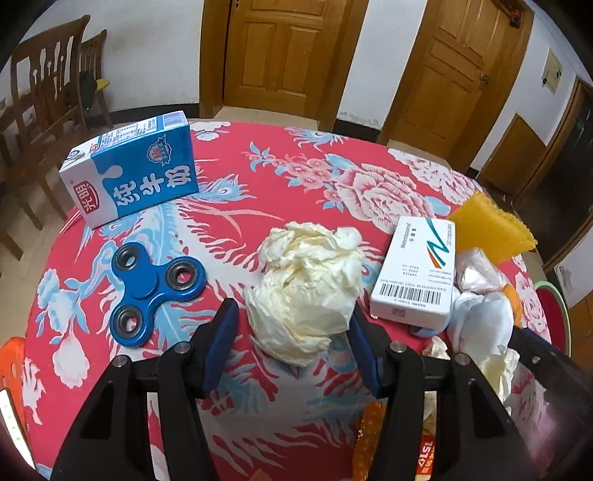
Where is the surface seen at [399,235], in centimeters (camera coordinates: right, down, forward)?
(7.9, -0.7, 15.8)

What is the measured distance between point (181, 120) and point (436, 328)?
21.8 centimetres

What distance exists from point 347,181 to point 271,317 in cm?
17.3

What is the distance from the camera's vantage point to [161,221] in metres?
0.154

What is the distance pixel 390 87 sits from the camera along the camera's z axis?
1168mm

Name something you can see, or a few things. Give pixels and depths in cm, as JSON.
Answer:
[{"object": "blue fidget spinner", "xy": [155, 285], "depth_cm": 11.5}, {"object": "red flowered tablecloth", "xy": [297, 178], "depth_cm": 20.8}, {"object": "crumpled cream paper ball", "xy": [307, 292], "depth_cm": 8.9}, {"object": "yellow foam sheet", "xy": [489, 229], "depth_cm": 12.6}, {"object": "white box", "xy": [415, 273], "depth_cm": 12.7}, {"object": "white plastic bag", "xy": [477, 322], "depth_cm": 9.6}]

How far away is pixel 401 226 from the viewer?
16.4 centimetres

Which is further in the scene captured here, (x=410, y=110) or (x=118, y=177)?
(x=410, y=110)

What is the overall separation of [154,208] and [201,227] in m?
0.050

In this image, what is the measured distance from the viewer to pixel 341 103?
132.0 cm

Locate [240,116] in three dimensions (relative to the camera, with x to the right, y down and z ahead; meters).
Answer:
(-0.397, -0.959, 1.476)

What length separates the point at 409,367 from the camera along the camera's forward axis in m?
0.061

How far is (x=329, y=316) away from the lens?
8.7 cm

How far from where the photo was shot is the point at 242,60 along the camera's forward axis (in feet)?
4.103

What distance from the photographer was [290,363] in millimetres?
98

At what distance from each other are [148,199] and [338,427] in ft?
0.675

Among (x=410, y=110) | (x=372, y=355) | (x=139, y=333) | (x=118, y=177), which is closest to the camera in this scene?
(x=372, y=355)

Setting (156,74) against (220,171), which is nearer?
(220,171)
